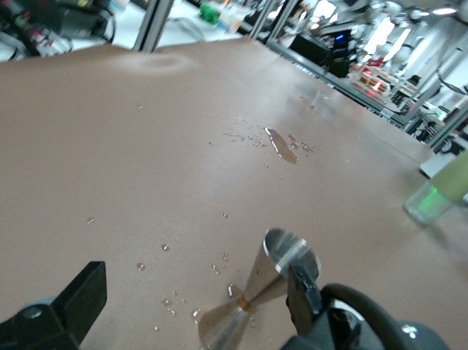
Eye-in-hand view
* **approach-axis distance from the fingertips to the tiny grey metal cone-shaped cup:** 11 centimeters
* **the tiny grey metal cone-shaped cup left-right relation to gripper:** Right
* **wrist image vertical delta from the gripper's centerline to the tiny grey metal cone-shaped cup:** 10 centimeters down
